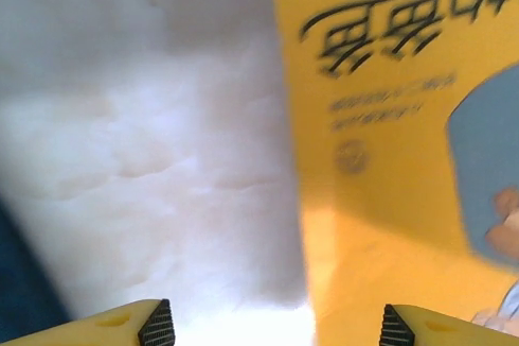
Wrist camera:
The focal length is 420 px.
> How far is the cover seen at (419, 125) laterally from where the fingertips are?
right by 3.8 cm
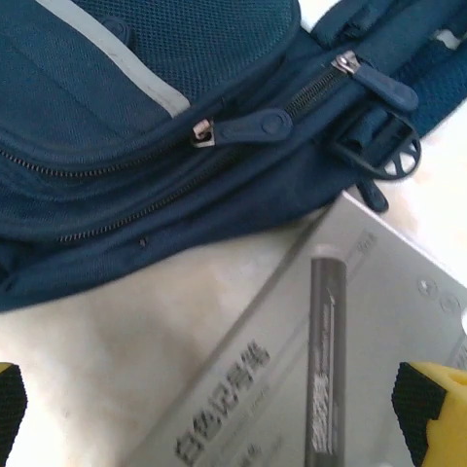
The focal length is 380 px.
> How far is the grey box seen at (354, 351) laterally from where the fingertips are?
right by 5.2 cm
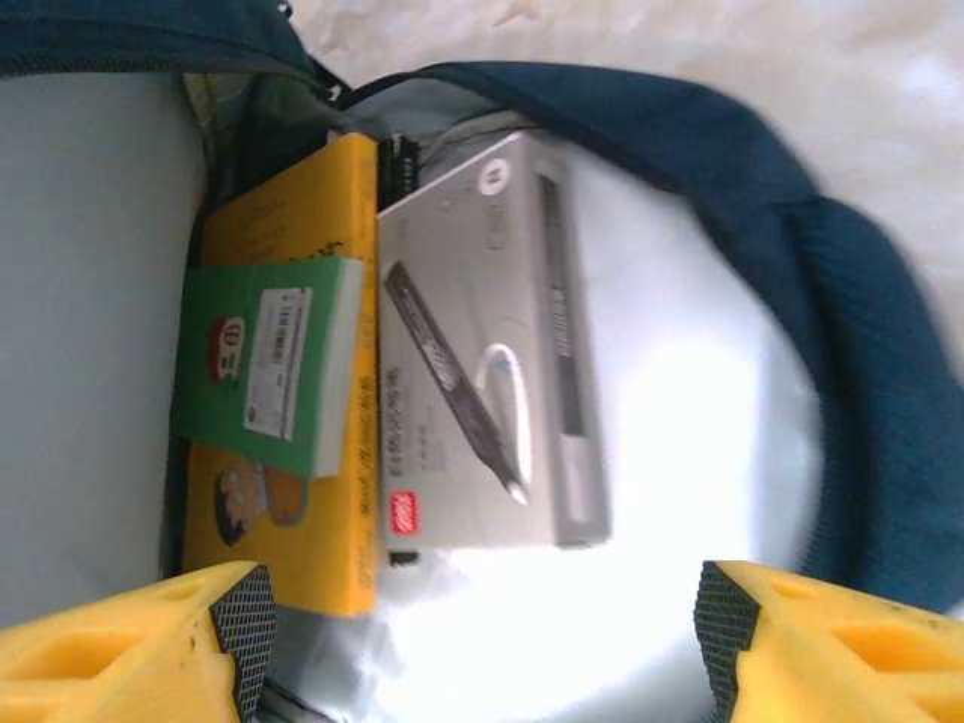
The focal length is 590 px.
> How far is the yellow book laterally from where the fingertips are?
left by 9.8 cm
